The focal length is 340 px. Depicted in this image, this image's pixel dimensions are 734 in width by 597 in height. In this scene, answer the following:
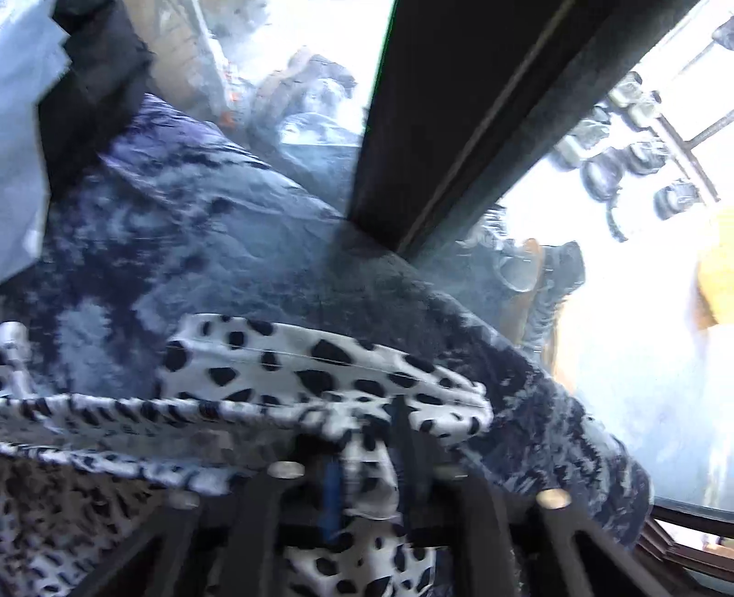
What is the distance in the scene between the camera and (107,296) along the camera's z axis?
196 millimetres

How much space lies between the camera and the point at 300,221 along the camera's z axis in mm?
208

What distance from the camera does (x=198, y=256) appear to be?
7.96 inches

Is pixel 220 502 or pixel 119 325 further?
pixel 119 325

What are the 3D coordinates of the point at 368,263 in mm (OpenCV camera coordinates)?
(-1, -33, 205)

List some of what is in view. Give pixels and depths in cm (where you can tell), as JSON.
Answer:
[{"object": "blanket", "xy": [207, 239], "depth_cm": 20.4}, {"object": "dark window post", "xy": [459, 115]}, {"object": "garment", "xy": [285, 358], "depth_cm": 11.8}]

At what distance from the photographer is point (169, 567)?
3.7 cm

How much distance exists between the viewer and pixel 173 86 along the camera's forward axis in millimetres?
532

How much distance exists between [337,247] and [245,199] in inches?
2.90

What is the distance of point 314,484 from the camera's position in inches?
2.49

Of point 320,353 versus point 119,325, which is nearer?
point 320,353

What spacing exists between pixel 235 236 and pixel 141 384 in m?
0.117

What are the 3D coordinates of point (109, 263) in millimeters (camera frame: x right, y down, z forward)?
(-196, -40, 200)

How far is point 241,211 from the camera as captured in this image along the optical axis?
0.208 metres

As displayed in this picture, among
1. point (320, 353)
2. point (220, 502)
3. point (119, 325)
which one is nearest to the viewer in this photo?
point (220, 502)

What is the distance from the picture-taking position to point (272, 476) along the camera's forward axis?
6.3 centimetres

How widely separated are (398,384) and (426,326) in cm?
8.6

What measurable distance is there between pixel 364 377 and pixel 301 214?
132mm
